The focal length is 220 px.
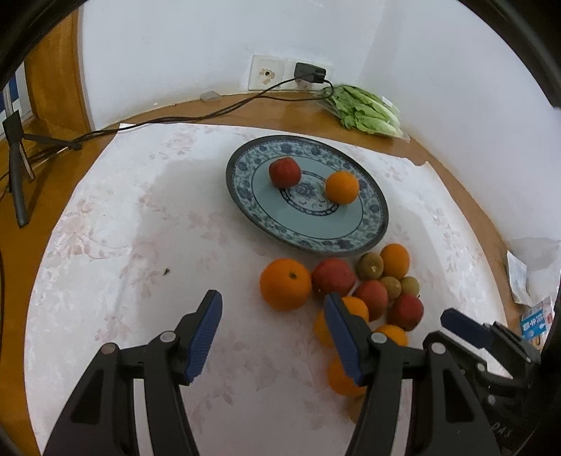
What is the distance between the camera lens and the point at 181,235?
167 millimetres

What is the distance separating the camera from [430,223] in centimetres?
25.1

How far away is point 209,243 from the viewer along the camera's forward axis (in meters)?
0.168

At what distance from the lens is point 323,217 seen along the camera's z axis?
0.670 ft

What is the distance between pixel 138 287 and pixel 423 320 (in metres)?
0.256

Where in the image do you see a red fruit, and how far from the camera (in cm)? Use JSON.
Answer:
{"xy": [285, 172], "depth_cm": 19.6}

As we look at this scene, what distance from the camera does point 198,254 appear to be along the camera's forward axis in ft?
0.530

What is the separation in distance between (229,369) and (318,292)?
0.082 meters

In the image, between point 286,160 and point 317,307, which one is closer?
point 317,307

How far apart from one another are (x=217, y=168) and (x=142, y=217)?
0.318ft

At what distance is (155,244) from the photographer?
0.157m

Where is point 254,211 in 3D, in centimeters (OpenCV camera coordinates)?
(-1.5, -2.4, 18.3)

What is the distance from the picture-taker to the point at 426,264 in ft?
0.681

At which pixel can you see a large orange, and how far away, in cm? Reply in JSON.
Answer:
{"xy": [286, 284], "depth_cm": 13.3}

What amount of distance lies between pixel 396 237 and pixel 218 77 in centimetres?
42.0

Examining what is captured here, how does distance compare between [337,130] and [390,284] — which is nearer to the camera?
[390,284]

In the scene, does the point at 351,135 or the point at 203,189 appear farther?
the point at 351,135

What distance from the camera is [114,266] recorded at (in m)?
0.138

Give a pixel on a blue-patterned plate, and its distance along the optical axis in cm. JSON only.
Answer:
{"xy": [372, 230], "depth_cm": 19.8}

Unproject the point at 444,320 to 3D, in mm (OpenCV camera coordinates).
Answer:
(149, 70, 134)
